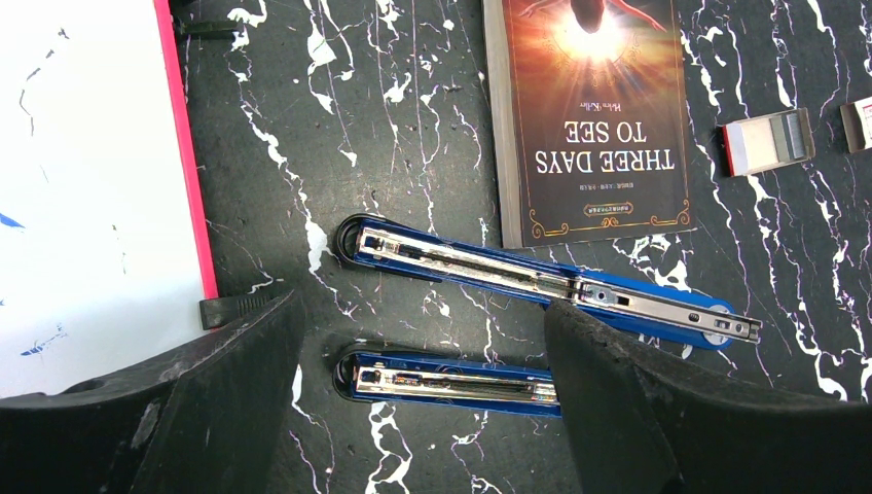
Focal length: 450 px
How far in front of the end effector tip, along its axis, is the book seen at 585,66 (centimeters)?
approx. 18.7 cm
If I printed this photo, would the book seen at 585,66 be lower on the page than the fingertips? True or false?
false
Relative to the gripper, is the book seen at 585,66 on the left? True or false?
false
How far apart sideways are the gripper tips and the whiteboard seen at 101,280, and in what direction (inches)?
4.7 in to the left
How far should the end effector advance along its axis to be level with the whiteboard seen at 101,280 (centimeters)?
approx. 1.5 cm
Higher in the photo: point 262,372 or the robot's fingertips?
the robot's fingertips
